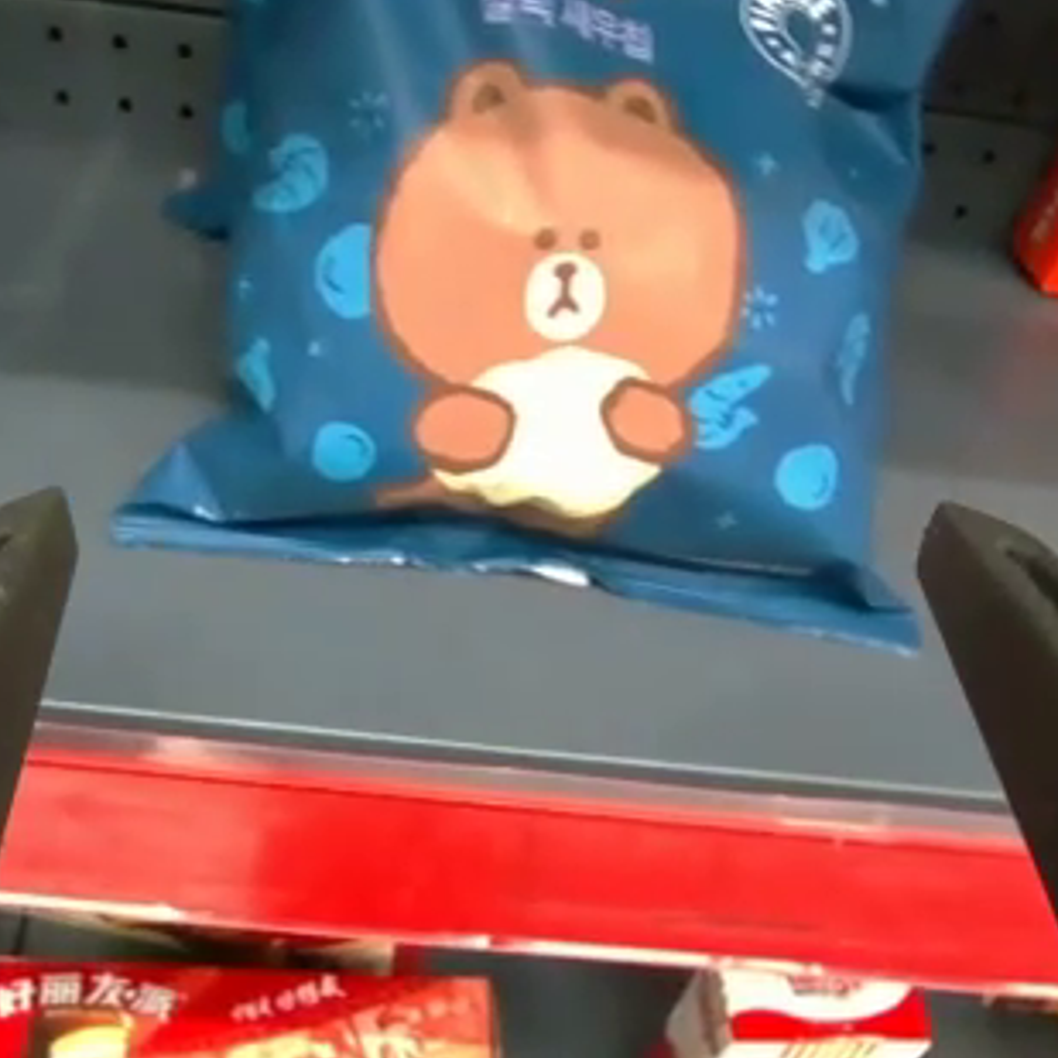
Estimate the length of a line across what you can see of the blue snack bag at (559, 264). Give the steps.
Physical size ~ 16.9 cm
Edge pixels: (229, 235), (888, 293)
Apparent size = sqrt((888 - 229)**2 + (293 - 235)**2) = 662 px
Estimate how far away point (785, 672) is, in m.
0.297
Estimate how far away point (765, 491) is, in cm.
28.5
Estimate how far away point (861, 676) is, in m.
0.299
